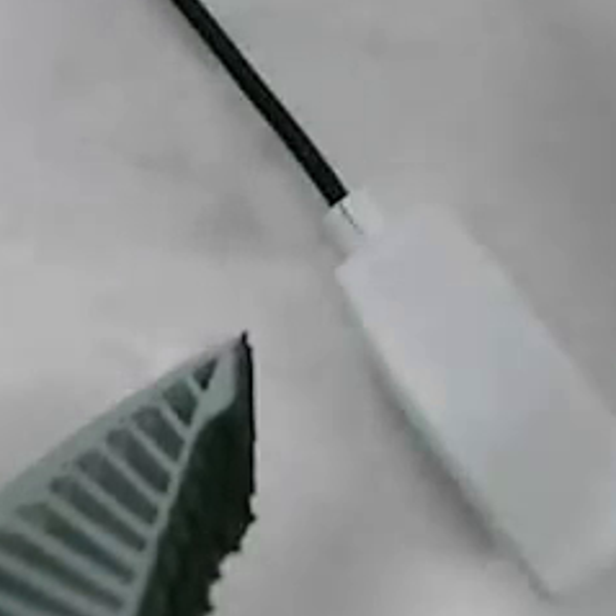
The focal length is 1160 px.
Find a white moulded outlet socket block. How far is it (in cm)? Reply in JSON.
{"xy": [532, 444], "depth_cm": 17.1}
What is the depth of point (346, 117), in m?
0.172
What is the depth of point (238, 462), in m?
0.117
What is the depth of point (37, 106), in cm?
17.9
